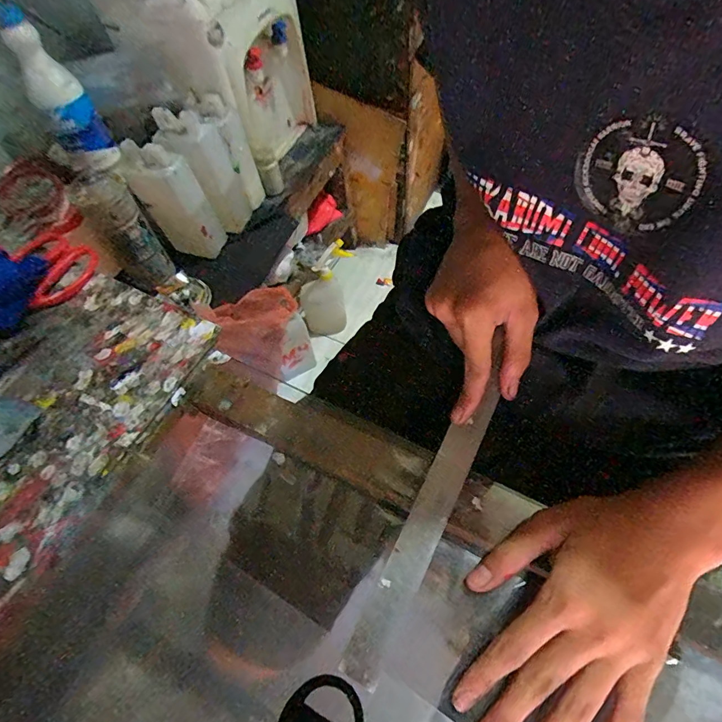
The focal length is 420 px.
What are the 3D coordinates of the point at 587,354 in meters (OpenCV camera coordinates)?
(0.165, -0.005, 0.306)

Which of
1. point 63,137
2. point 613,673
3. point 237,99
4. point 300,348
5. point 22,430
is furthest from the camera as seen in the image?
point 300,348

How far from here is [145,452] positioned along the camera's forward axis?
0.347 metres

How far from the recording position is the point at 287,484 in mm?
331

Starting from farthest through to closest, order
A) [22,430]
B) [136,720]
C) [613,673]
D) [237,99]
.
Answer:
[237,99] > [22,430] > [136,720] > [613,673]

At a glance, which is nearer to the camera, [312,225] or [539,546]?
[539,546]

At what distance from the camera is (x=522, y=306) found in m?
0.302

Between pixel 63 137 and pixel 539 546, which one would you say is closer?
pixel 539 546

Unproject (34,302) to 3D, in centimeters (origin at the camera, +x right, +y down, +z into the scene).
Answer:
(-31.9, -5.7, 41.4)

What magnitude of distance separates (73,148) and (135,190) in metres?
0.094

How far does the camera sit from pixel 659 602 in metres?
0.239

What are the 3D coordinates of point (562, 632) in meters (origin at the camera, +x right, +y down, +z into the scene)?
(0.117, 0.158, 0.241)

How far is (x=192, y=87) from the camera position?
0.701 m

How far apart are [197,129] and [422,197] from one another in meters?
0.721

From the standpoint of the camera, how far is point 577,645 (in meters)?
0.235

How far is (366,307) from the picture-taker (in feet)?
3.937

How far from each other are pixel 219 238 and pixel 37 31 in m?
0.356

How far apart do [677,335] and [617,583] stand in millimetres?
151

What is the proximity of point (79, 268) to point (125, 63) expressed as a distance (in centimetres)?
44.5

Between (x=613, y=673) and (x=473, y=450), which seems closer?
(x=613, y=673)

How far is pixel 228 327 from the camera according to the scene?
2.411 feet

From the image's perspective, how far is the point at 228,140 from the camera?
74.1cm

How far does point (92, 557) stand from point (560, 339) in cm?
38.9
